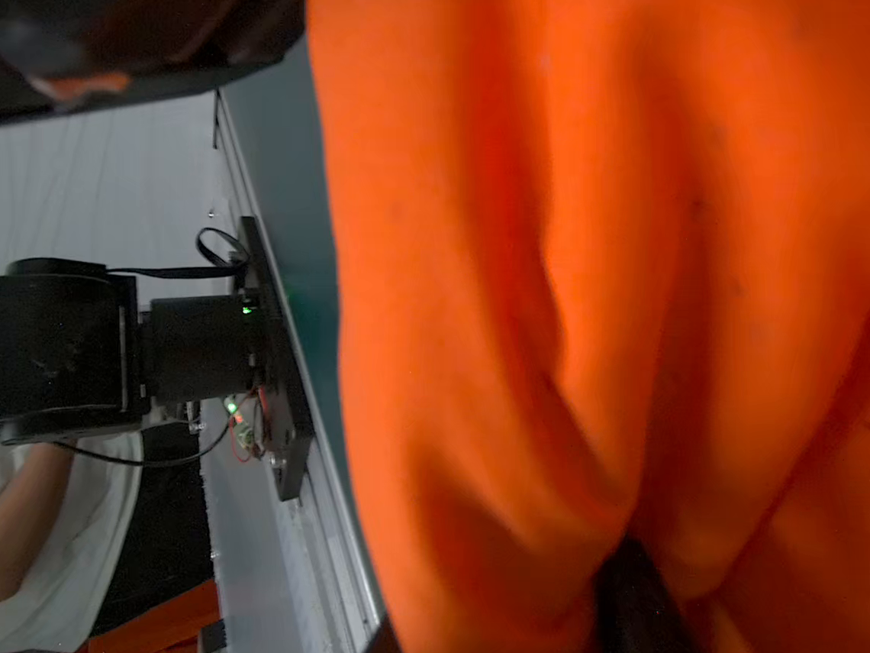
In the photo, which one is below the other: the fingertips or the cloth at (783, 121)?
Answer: The fingertips
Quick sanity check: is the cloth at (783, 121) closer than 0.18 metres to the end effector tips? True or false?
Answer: True
